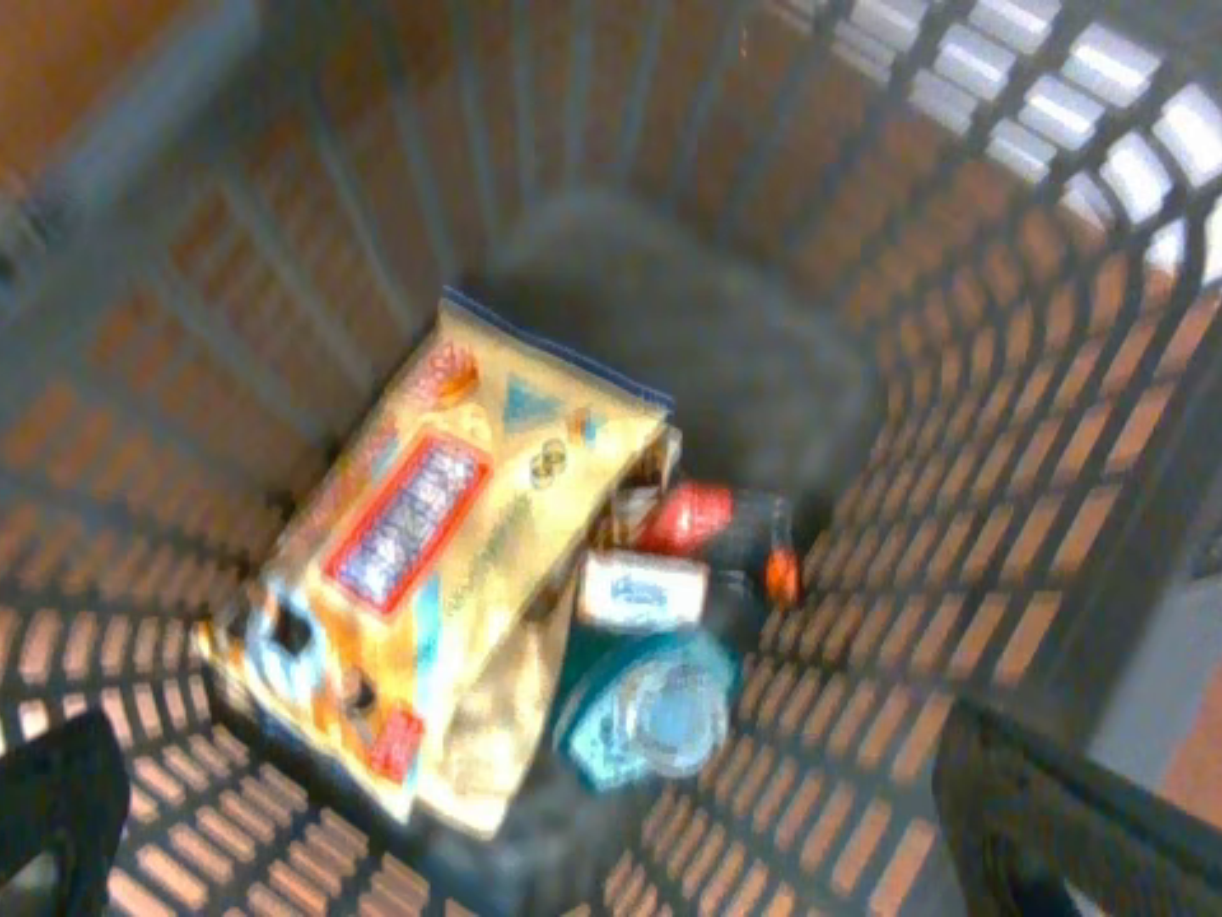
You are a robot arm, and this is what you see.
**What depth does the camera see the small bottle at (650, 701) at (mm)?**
377 mm

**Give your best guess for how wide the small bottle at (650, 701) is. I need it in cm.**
8.7 cm

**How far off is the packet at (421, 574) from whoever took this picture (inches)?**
14.4 in

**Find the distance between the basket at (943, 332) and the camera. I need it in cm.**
39.9 cm

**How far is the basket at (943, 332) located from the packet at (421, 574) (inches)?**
10.8 in

